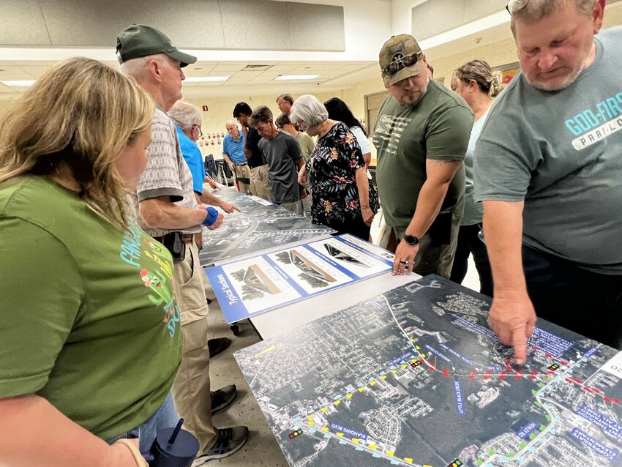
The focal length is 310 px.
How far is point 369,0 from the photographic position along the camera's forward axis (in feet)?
17.7

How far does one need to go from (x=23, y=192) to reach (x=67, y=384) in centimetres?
30

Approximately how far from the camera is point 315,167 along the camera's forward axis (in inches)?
79.1

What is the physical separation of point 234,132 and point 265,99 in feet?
16.0

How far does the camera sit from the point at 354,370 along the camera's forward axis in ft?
2.53

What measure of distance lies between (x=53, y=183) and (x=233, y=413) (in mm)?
1604

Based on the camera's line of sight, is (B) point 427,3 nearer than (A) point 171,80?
No

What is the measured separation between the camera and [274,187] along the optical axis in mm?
3336

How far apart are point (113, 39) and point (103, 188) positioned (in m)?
4.79

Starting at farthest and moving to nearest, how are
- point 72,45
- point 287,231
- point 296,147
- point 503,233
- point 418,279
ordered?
point 72,45 > point 296,147 > point 287,231 > point 418,279 > point 503,233

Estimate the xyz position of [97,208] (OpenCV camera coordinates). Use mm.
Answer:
(-378, -45, 553)

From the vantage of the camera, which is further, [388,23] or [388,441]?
[388,23]

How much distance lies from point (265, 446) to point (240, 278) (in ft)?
2.72

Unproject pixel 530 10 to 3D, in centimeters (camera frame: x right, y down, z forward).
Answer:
(53, -54, 76)

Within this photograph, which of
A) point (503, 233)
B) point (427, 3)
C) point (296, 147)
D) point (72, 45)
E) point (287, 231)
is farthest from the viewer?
point (427, 3)

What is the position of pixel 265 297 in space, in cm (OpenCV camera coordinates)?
(-17, 25, 119)

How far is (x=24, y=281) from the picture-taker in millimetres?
399

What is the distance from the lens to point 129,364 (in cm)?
58

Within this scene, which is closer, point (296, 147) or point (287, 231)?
point (287, 231)

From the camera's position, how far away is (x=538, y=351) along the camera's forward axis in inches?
30.2

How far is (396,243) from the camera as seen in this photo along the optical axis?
1.76 meters

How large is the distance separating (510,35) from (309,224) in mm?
4872

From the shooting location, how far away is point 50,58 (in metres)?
3.92
